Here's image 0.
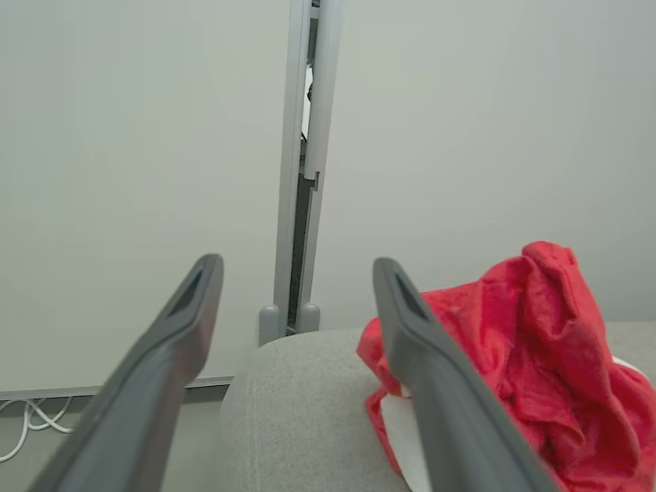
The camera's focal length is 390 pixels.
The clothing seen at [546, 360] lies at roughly 23 cm from the camera.
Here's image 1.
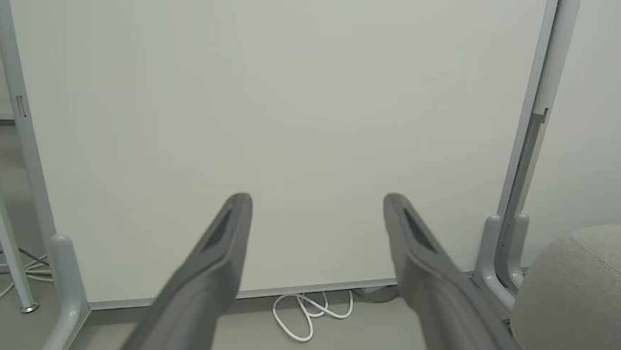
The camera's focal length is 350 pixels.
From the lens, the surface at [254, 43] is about 62 cm away.
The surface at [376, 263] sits 83 cm from the camera.
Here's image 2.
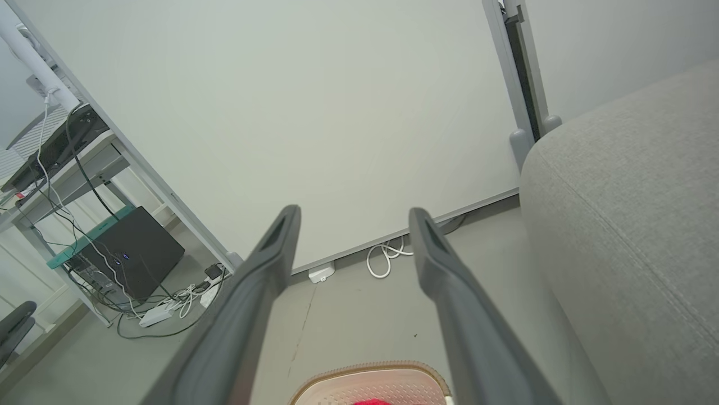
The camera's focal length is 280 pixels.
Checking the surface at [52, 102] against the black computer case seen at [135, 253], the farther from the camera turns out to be the black computer case seen at [135, 253].
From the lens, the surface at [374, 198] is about 81 cm away.
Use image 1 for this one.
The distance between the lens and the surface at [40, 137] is 63 cm.
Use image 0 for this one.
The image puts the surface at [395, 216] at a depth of 72 cm.
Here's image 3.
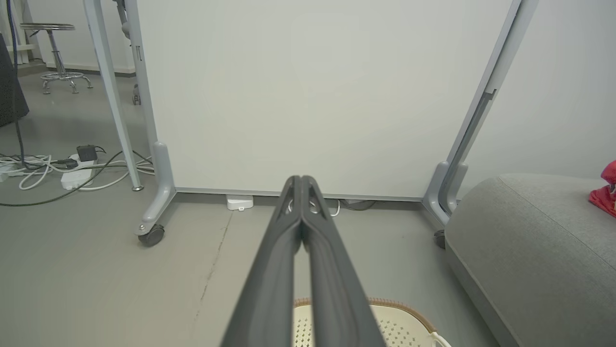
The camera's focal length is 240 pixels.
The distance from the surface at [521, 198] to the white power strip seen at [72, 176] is 143 cm.
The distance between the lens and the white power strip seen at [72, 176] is 88 cm.
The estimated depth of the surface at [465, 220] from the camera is 60 cm.
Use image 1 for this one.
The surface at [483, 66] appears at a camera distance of 69 cm.
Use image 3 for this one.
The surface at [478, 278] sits 53 cm from the camera.
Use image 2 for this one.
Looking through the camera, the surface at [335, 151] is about 74 cm away.
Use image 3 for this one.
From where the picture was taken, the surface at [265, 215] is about 84 cm away.
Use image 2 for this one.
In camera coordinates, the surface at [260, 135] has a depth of 73 cm.
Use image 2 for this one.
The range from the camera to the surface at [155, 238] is 193 cm.
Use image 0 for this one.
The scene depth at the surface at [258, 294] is 72 cm.
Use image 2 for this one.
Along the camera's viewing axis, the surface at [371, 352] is 66 cm out.
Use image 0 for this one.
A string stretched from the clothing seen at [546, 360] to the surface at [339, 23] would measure 54 cm.
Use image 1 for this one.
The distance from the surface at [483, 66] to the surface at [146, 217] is 75 cm.
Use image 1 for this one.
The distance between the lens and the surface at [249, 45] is 62 cm.
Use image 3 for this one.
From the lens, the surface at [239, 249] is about 70 cm away.
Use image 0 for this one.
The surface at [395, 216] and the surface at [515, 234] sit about 27 cm from each other.
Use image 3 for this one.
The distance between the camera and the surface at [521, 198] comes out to 49 cm.
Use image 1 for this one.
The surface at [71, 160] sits 65 cm from the camera.
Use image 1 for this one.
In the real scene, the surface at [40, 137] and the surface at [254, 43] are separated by 42 cm, point to point.
